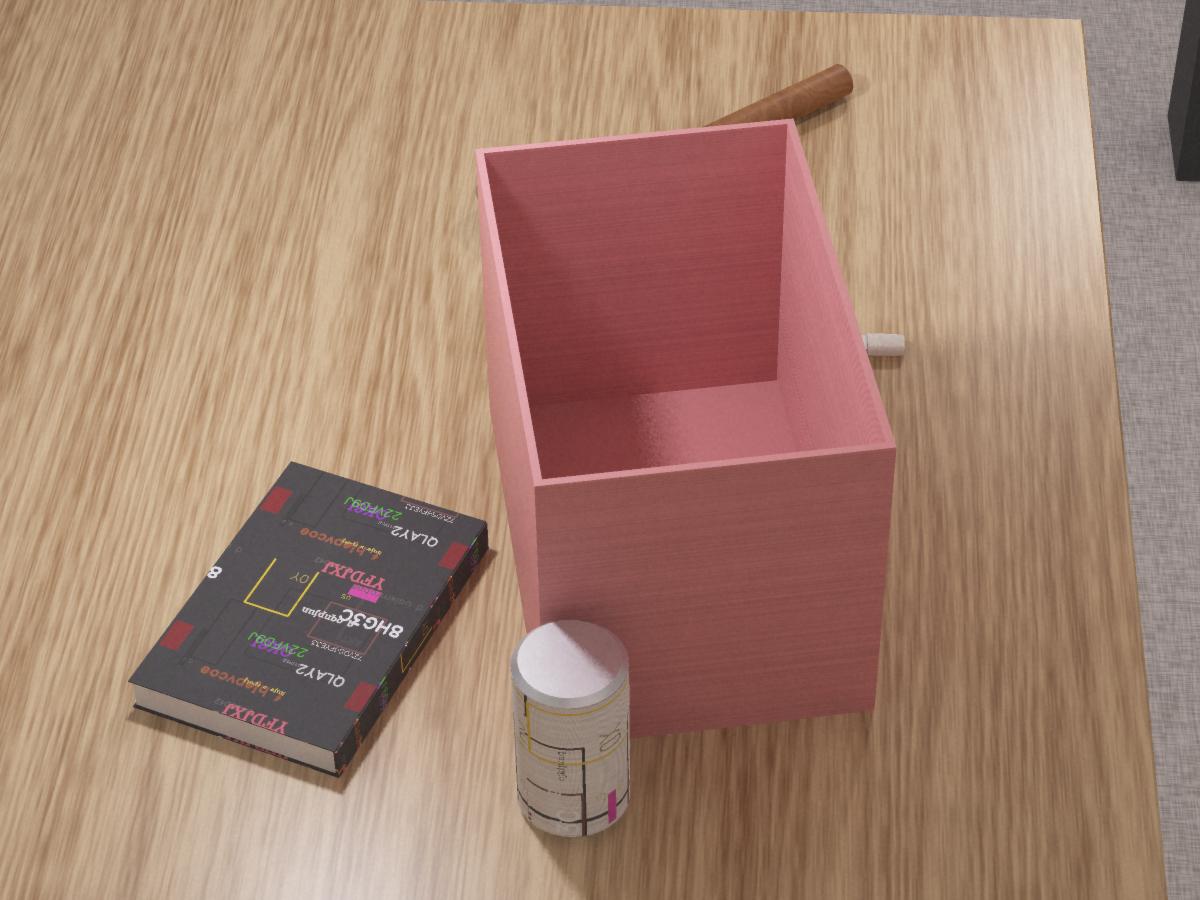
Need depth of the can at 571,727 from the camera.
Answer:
1.54 m
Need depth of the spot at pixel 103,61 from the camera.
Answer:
2.16 m
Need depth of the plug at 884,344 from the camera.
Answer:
1.90 m
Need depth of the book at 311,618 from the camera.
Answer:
1.70 m
